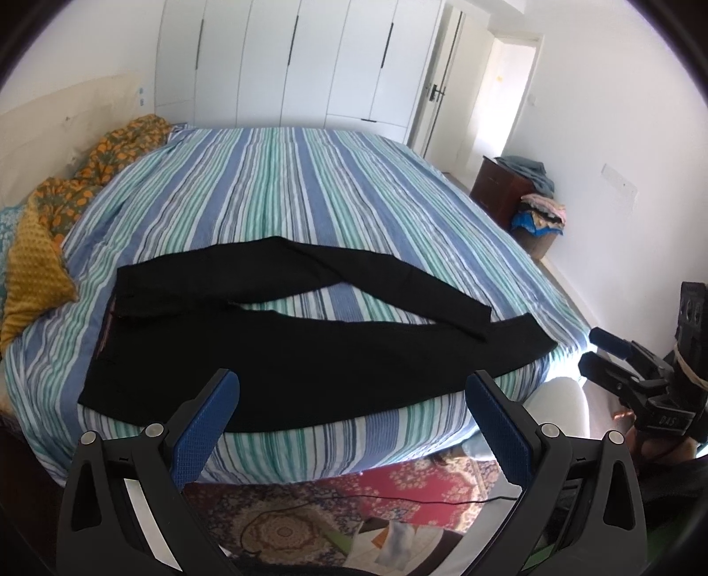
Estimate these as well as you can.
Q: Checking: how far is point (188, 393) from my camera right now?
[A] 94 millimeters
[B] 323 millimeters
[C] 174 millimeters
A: B
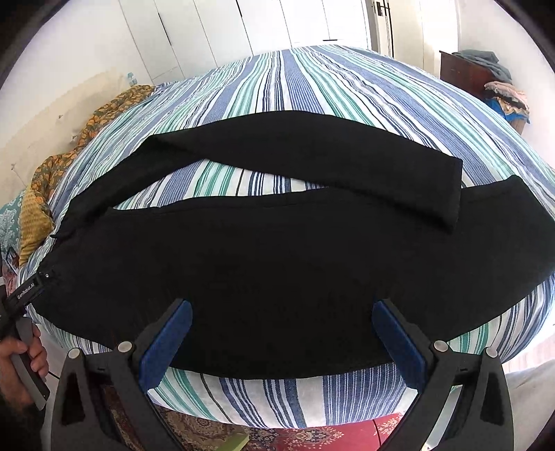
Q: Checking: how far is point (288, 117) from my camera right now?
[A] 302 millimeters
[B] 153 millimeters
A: A
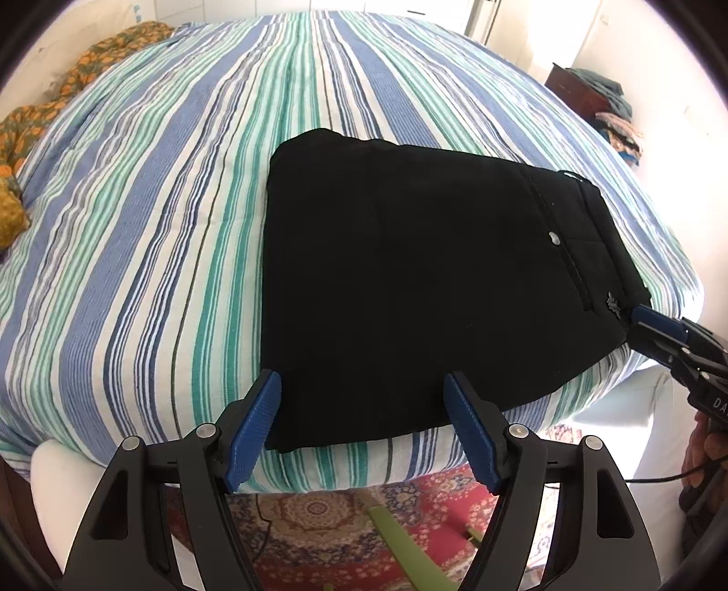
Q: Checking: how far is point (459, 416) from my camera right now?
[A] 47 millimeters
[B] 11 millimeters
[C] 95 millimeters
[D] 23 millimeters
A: C
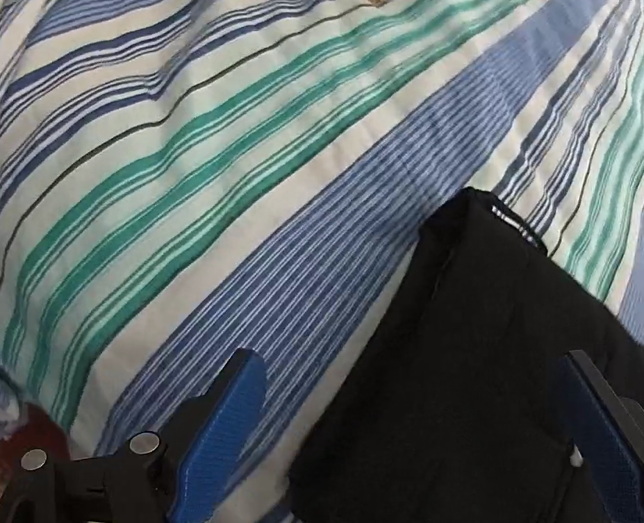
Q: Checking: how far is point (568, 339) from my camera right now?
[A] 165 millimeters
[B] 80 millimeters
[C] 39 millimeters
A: A
